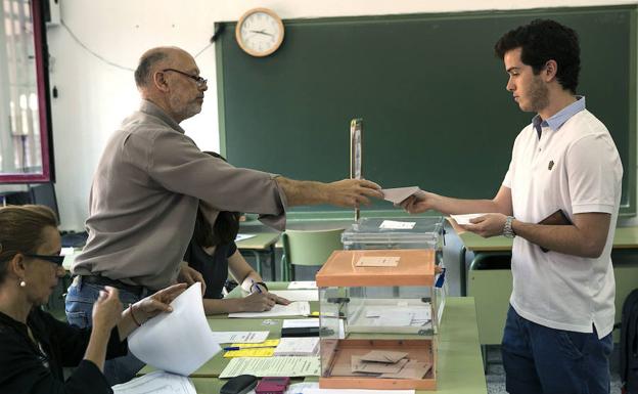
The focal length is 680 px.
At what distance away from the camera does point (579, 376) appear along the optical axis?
6.60 ft

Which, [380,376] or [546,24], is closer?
[380,376]

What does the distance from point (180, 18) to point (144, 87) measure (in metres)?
2.76

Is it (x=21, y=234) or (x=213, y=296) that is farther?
(x=213, y=296)

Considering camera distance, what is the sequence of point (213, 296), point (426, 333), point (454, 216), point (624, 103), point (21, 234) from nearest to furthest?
point (21, 234) < point (426, 333) < point (454, 216) < point (213, 296) < point (624, 103)

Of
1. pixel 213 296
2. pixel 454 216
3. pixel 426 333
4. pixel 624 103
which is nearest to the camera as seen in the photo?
pixel 426 333

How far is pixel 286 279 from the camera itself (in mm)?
4219

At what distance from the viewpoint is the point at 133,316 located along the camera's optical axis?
1.87 meters

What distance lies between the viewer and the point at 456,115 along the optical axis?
4.72m

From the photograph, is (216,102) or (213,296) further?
(216,102)

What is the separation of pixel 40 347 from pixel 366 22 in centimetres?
358

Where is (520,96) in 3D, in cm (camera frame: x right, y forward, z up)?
(64, 216, 32)

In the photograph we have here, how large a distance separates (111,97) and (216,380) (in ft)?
11.9

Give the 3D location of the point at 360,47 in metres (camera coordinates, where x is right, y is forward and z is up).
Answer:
(0.29, 4.74, 1.03)

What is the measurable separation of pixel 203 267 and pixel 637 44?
134 inches

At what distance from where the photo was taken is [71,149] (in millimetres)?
5102

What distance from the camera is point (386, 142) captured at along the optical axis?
4.79 metres

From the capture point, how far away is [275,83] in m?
4.81

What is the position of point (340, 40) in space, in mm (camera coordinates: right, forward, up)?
(153, 4746, 1086)

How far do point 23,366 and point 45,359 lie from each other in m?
0.18

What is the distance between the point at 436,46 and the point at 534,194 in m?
2.78

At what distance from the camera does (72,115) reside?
506cm

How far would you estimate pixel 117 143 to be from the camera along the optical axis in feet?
6.86
